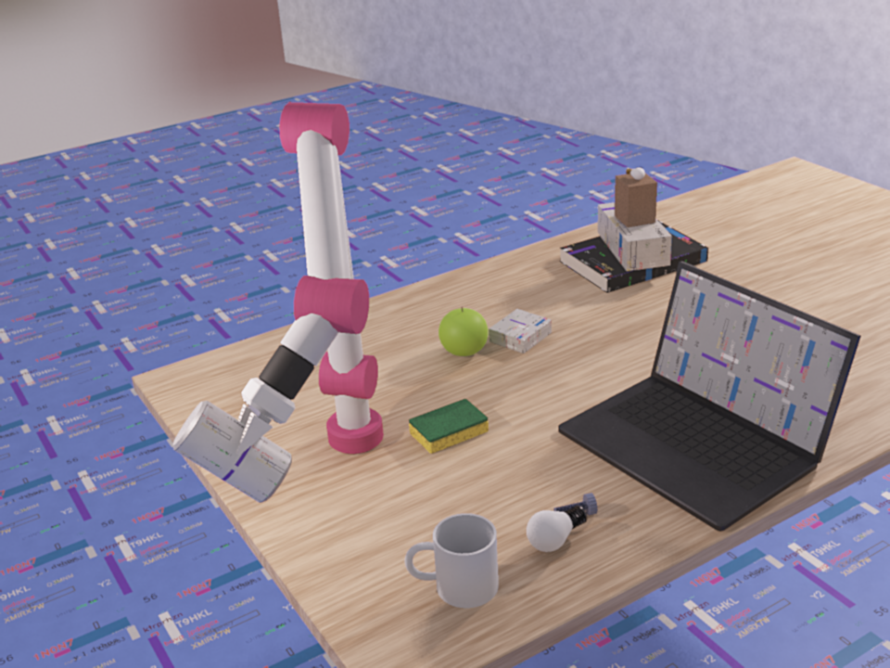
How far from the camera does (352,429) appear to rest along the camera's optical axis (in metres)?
1.605

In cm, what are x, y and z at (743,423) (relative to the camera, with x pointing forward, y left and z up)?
(160.3, -44.1, -13.2)

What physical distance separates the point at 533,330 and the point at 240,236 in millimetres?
2891

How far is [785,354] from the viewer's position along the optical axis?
153.8cm

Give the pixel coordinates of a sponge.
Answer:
(448,425)

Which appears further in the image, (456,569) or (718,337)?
(718,337)

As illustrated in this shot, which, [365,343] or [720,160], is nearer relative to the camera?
[365,343]

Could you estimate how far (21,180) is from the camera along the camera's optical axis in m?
5.229

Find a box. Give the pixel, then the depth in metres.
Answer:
(634, 240), 1.982 metres

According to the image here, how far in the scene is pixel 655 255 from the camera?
2.005 meters

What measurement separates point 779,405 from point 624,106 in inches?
150.22

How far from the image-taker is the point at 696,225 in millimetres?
2235

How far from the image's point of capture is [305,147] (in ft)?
4.410

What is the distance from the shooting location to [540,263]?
212.2 cm

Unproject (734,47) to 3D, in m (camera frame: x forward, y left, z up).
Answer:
(4.648, -1.239, 1.223)

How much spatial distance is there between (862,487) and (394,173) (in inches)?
109.91

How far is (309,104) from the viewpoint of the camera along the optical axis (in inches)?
53.95

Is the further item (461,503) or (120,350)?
(120,350)

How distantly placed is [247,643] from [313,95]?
13.736 ft
